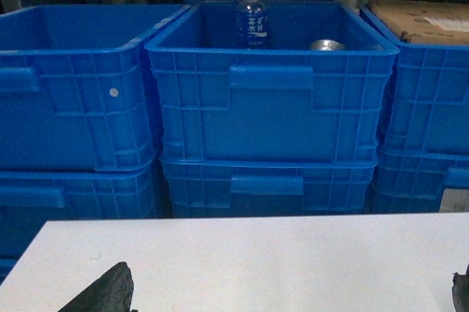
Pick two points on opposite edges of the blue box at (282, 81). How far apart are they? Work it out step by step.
Real size ≈ 28.8 cm
Opposite edges: (157, 81), (386, 81)
Size in pixels = 386 - 157 = 229 px
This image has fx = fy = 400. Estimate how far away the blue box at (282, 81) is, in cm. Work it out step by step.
Distance = focal length * real size / size in pixels = 400 * 28.8 / 229 = 50.3 cm
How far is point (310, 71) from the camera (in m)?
0.48
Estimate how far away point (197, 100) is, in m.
0.52
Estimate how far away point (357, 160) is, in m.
0.56
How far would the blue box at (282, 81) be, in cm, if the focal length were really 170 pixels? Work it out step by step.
Distance = focal length * real size / size in pixels = 170 * 28.8 / 229 = 21.4 cm
